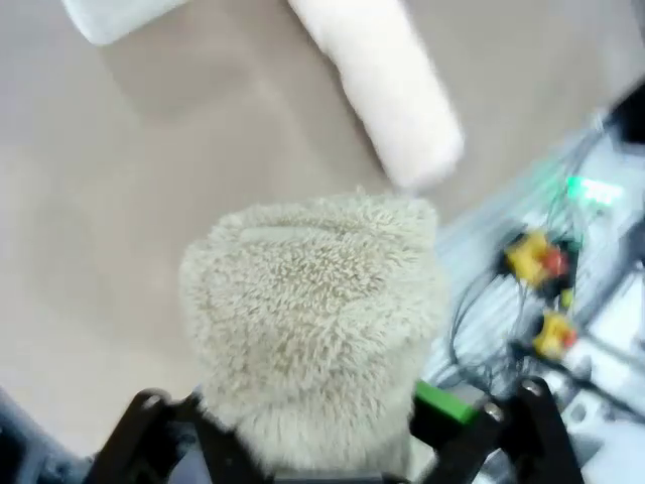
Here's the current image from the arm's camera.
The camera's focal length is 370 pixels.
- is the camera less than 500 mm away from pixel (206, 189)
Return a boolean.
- true
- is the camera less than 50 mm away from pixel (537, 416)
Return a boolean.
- false
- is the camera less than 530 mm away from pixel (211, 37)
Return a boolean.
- true
